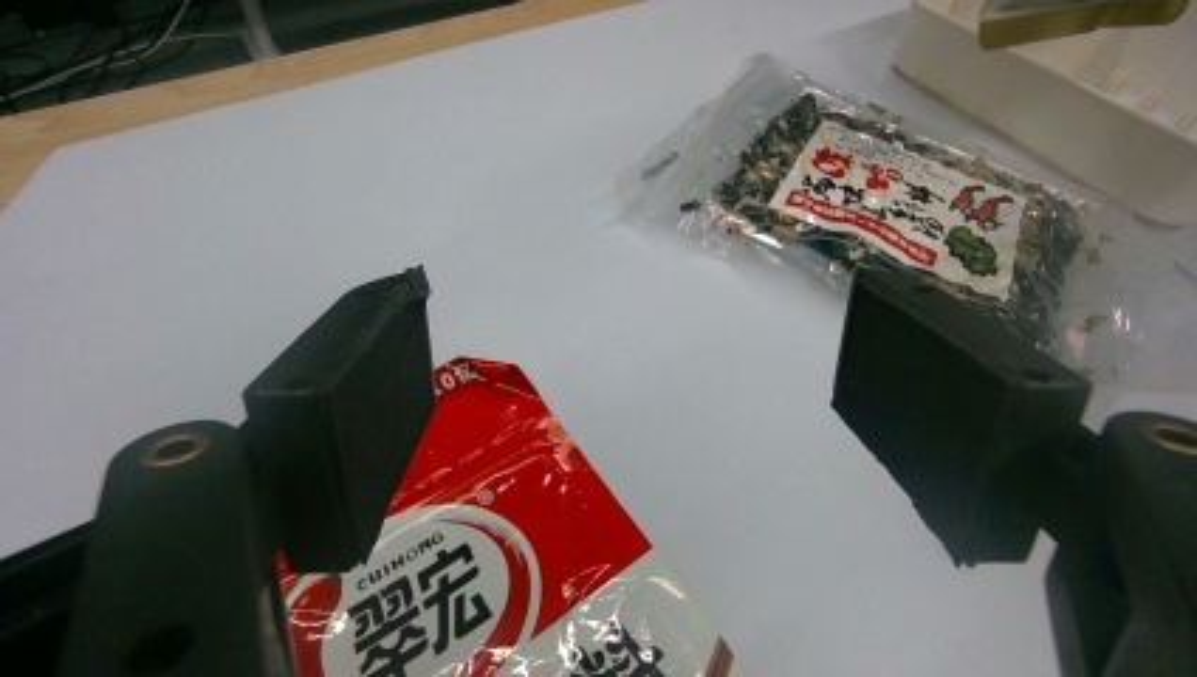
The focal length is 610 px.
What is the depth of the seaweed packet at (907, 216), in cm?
31.8
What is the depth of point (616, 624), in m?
0.20
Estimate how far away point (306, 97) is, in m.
0.36
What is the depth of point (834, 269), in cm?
28.9
